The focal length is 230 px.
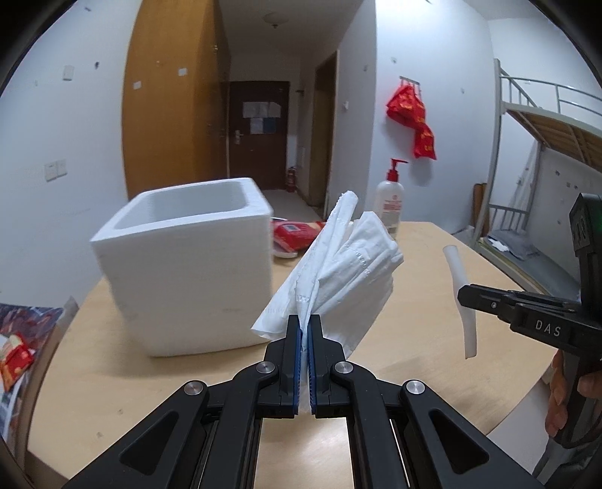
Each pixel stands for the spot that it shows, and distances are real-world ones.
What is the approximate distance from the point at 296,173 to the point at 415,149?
8.645 feet

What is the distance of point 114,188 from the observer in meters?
1.139

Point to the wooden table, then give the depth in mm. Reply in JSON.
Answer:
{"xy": [414, 339], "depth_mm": 275}

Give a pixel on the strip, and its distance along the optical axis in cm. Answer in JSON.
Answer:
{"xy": [459, 272], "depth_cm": 17.8}

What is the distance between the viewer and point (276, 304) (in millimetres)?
134

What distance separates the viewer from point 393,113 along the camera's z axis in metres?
1.328

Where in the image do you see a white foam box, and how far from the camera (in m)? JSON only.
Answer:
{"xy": [188, 263], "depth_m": 0.184}

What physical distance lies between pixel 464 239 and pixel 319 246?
2320mm

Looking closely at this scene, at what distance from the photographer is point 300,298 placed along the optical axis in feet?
0.398

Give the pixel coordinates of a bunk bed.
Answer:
[553,271]

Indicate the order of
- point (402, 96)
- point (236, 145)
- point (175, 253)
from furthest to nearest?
point (236, 145)
point (402, 96)
point (175, 253)

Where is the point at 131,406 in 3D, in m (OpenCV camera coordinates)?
(-0.185, 0.156, 0.161)

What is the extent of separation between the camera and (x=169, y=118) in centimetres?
117.2

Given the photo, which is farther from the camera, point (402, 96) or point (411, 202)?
point (411, 202)

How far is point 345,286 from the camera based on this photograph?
0.440 feet

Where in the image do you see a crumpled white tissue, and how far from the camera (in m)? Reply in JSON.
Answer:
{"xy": [339, 271], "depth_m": 0.132}

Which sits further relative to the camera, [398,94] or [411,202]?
[411,202]

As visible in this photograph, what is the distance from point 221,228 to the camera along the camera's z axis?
0.179m

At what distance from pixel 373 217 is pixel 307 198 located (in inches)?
128.57

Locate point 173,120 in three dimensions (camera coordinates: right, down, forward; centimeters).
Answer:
(-88.3, -97.2, 118.8)

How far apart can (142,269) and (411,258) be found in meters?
0.485

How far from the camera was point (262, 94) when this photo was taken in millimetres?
3173
